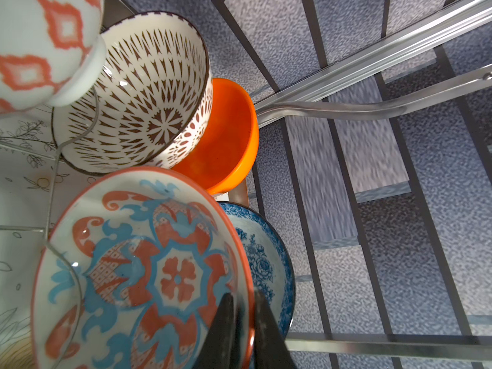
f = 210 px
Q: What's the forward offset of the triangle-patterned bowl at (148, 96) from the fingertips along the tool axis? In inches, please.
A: About 5.0 inches.
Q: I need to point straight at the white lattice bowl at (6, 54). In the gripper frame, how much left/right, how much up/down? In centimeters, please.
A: Left: 7.3 centimeters; up: 9.3 centimeters.
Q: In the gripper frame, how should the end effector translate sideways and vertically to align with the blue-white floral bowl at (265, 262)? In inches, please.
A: Right: 0.8 inches; down: 2.0 inches.
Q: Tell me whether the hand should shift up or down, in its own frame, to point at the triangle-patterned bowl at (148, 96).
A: Up.
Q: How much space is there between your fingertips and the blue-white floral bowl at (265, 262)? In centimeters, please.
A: About 9.1 centimeters.
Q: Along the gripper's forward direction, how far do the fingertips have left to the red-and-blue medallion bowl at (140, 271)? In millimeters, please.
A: About 31 millimeters.
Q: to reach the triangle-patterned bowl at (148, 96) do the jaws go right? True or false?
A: False.
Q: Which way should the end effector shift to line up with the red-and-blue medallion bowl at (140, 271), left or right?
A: Left.
